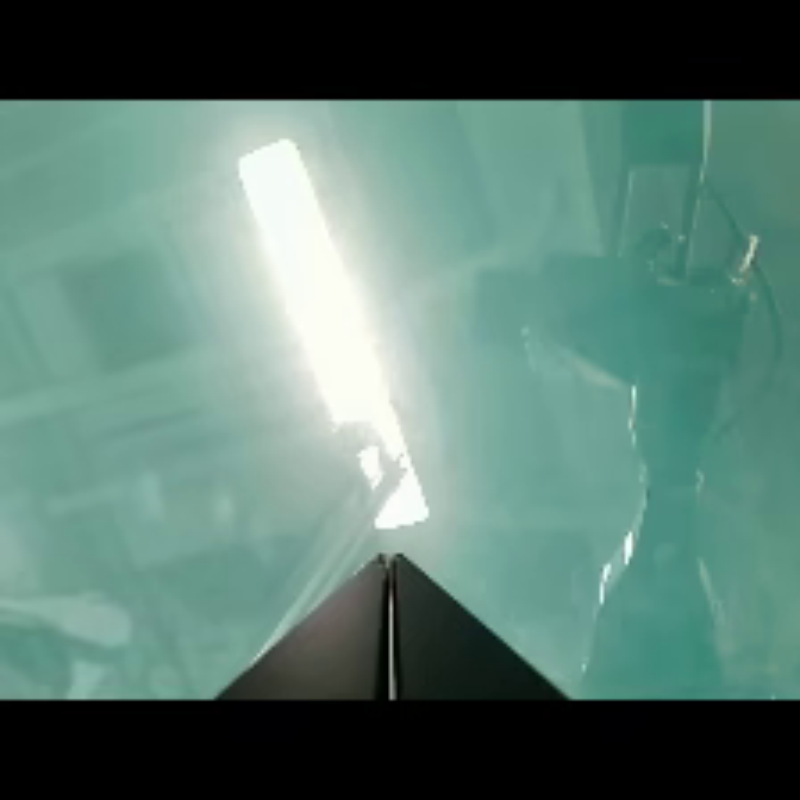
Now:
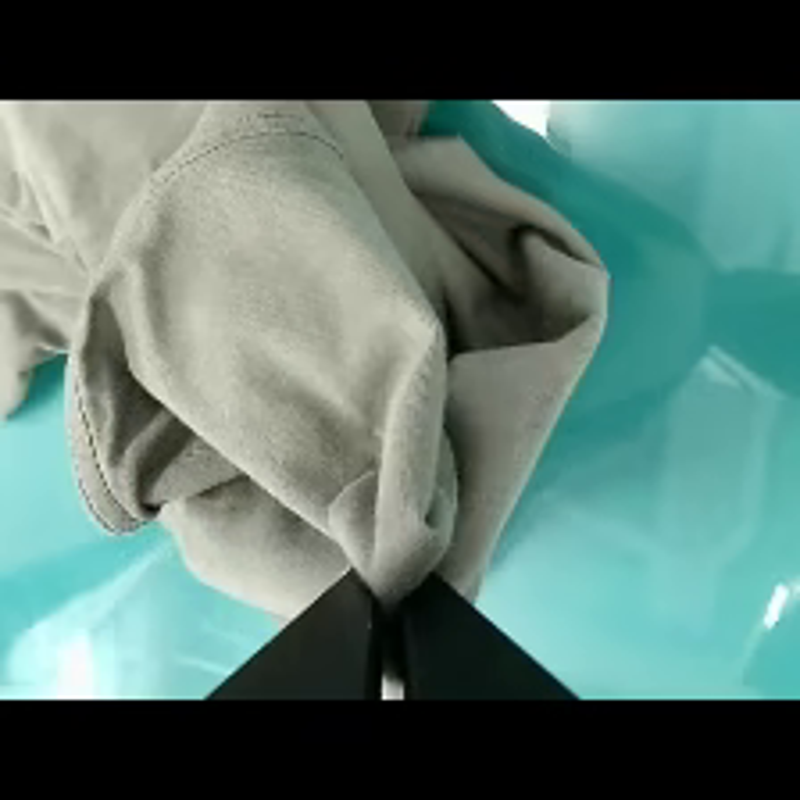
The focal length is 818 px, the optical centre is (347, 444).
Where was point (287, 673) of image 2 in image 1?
on the gripper
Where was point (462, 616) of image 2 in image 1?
on the gripper
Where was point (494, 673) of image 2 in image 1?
on the gripper
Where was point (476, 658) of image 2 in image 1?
on the gripper
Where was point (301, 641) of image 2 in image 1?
on the gripper
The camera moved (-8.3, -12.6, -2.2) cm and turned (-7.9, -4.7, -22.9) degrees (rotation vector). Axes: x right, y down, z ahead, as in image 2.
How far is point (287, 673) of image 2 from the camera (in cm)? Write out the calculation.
Same point in image 1: it moves with the camera, so can't triangulate
Estimated depth ≈ 13.4 cm
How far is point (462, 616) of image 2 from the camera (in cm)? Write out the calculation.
Same point in image 1: it moves with the camera, so can't triangulate
Estimated depth ≈ 15.5 cm
